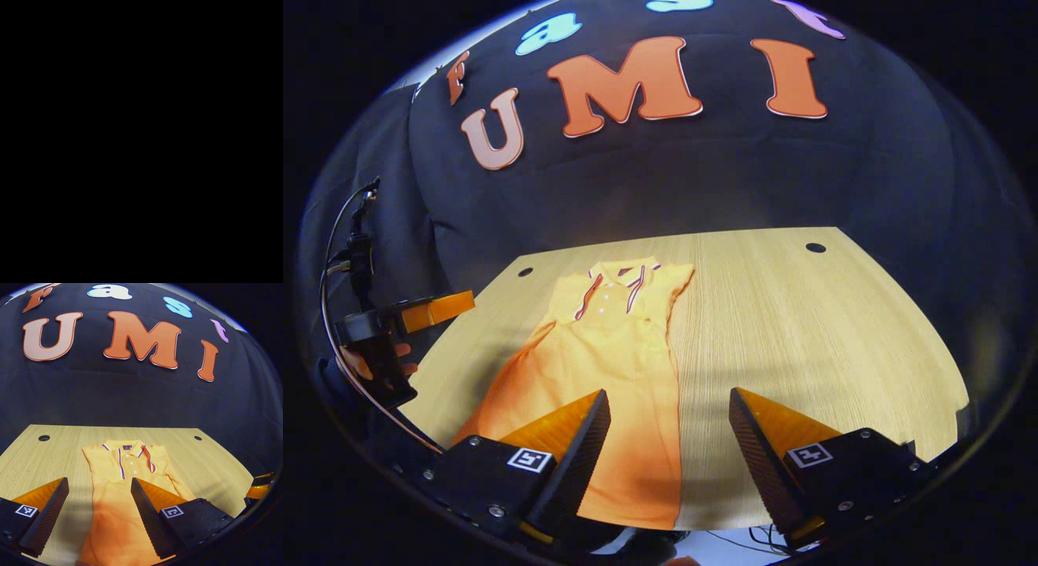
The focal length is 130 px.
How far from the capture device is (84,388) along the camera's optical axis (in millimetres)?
515

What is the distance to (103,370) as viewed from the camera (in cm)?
50.3

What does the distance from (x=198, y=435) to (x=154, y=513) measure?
0.798 meters

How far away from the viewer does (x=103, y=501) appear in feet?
0.809

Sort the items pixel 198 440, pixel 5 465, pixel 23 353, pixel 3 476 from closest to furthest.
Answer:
pixel 3 476, pixel 5 465, pixel 23 353, pixel 198 440

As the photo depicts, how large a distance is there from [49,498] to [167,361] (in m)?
0.673

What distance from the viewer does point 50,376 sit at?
1.401 ft

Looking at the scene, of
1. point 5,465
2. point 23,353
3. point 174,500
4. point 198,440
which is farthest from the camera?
point 198,440

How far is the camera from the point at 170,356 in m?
0.529

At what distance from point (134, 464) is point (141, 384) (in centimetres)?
41.3

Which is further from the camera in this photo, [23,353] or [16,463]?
[23,353]

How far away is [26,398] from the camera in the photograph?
0.414 m

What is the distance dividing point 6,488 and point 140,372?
0.720m

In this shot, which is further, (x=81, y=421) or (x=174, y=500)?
(x=81, y=421)

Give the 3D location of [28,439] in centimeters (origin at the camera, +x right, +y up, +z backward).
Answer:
(-46.1, -7.3, -36.6)

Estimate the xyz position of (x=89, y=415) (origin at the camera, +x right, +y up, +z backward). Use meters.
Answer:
(-0.257, 0.052, -0.586)

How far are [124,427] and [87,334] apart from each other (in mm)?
566

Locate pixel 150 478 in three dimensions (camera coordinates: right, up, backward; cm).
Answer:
(4.0, -18.9, -36.3)

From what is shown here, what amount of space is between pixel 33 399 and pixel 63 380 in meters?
0.193

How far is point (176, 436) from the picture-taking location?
700 mm

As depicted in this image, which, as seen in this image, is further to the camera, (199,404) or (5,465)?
(199,404)

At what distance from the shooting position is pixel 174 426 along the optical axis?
79.0 centimetres

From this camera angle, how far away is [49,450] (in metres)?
0.355
